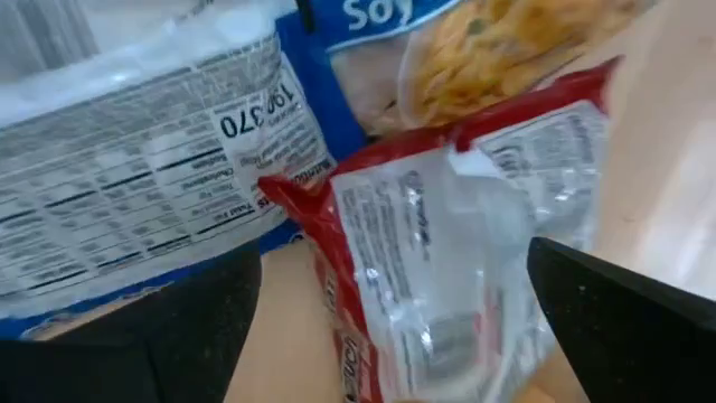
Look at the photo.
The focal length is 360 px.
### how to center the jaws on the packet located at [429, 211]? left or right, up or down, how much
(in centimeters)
right 1.1 cm; up 1.4 cm

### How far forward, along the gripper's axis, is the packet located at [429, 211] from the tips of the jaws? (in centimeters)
roughly 0.7 cm

